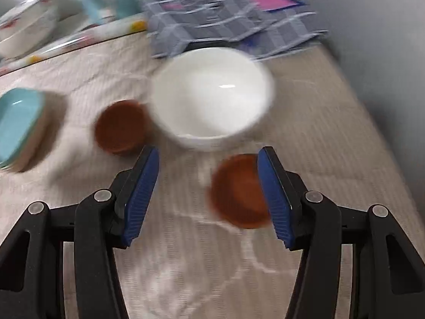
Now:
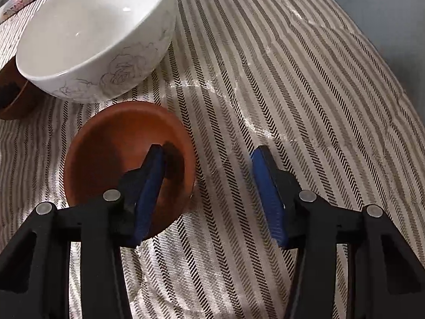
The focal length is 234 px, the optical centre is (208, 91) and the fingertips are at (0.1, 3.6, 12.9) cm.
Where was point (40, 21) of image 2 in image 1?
[160, 86]
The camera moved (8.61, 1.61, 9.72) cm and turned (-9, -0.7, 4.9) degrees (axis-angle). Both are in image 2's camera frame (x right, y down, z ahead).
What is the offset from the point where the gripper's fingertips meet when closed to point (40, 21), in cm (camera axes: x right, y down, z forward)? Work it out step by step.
Match in image 1: (160, 86)
Lens distortion: too large to triangulate
Estimated depth ≈ 14.5 cm
Right of the camera ≈ -13.5 cm
Down from the camera ≈ -5.6 cm
From the fingertips = (right, down, depth) − fingertips = (-13.5, -5.6, 14.5) − (0.1, 3.6, 12.9) = (-13.6, -9.2, 1.6) cm
Between the fingers? no
